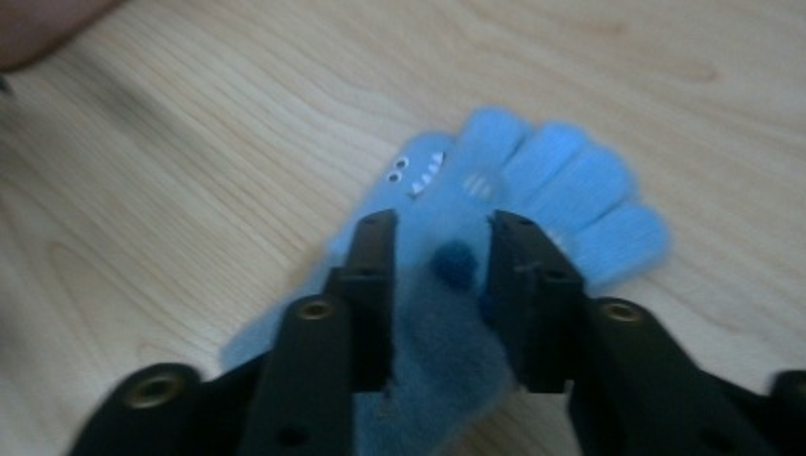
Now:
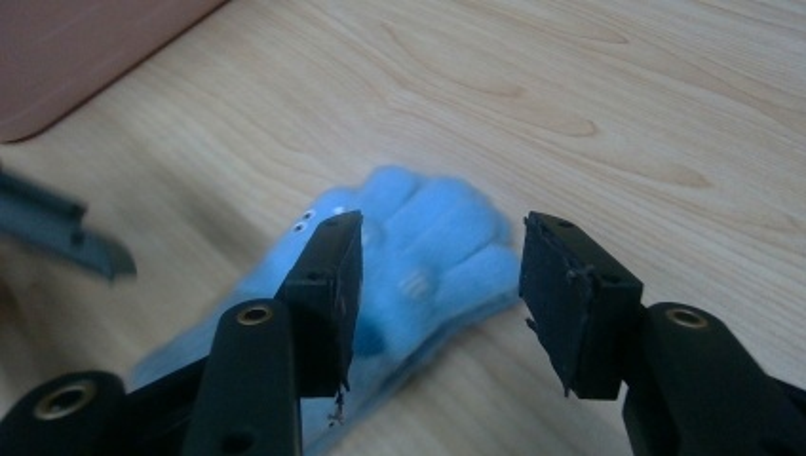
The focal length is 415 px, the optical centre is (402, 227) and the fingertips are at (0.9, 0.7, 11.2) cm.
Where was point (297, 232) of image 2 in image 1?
[394, 182]
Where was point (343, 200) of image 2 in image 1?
[441, 147]
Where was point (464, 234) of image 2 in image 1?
[595, 190]
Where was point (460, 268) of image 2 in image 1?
[597, 229]
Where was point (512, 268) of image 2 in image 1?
[660, 231]
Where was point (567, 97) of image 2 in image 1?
[677, 35]
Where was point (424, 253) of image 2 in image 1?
[553, 210]
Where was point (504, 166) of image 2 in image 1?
[615, 112]
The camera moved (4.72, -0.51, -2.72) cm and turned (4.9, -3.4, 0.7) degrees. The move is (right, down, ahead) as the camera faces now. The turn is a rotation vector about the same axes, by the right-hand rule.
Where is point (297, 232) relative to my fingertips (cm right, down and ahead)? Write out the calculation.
Same point in image 1: (394, 182)
Lens distortion: small
Corrected for the turn = (394, 182) rotated by (-4.9, 3.4, -0.7) degrees = (418, 218)
Shift in x = 418 − 297 = 121 px
Pixels from centre = 418 − 402 = 16 px
Depth = (focal length × move right − pixels from centre × move ahead) ÷ shift = (415 × 4.72 − 16 × (-2.72)) ÷ 121 = (1958.8 − (-43.52)) ÷ 121 = 2002.32 ÷ 121 = 16.5 cm
Right of the camera = (x − centre x) × depth ÷ focal length = (297 − 402) × 16.5 ÷ 415 = -4.2 cm
Down from the camera = (y − centre y) × depth ÷ focal length = (232 − 227) × 16.5 ÷ 415 = 0.2 cm
Offset = (right, down, depth) − fingertips = (-4.2, 0.2, 16.5) − (0.9, 0.7, 11.2) = (-5.1, -0.5, 5.3) cm
Is that point where the fingertips would close? no
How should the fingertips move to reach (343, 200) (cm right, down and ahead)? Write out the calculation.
Same point in image 1: (441, 147)
Lens distortion: small
Corrected for the turn = (441, 147) rotated by (-4.9, 3.4, -0.7) degrees = (465, 182)
Shift in x = 465 − 343 = 122 px
Pixels from centre = 465 − 402 = 63 px
Depth = (focal length × move right − pixels from centre × move ahead) ÷ shift = (415 × 4.72 − 63 × (-2.72)) ÷ 122 = (1958.8 − (-171.36)) ÷ 122 = 2130.16 ÷ 122 = 17.5 cm
Right of the camera = (x − centre x) × depth ÷ focal length = (343 − 402) × 17.5 ÷ 415 = -2.5 cm
Down from the camera = (y − centre y) × depth ÷ focal length = (200 − 227) × 17.5 ÷ 415 = -1.1 cm
Offset = (right, down, depth) − fingertips = (-2.5, -1.1, 17.5) − (0.9, 0.7, 11.2) = (-3.4, -1.8, 6.3) cm
Is that point where the fingertips would close? no
